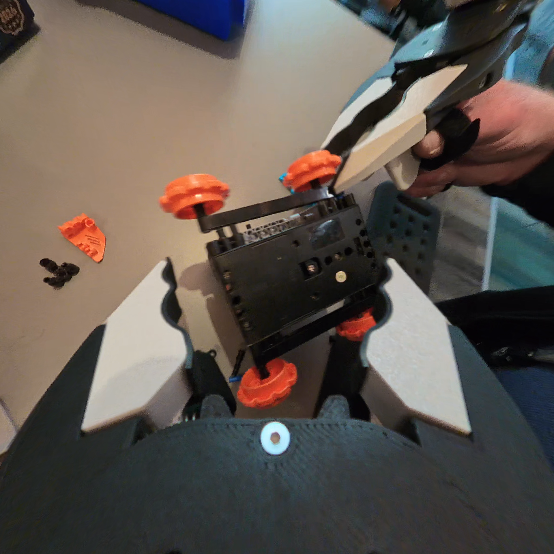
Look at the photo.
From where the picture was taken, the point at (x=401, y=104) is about 0.153 m away.
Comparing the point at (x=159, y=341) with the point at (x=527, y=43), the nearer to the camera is the point at (x=159, y=341).
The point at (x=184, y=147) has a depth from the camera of 0.254 m.
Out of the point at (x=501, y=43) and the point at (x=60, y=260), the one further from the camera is the point at (x=60, y=260).
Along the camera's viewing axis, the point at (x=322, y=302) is 0.148 m out.
